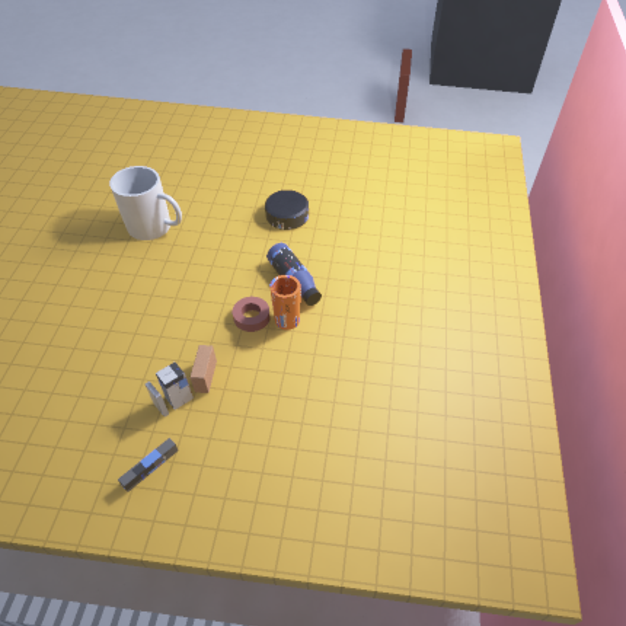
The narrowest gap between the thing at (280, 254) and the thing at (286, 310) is 1.6 centimetres.
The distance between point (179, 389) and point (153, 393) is 3.8 centimetres.
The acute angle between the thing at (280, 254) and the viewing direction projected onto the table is 30°.
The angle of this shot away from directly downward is 40°.
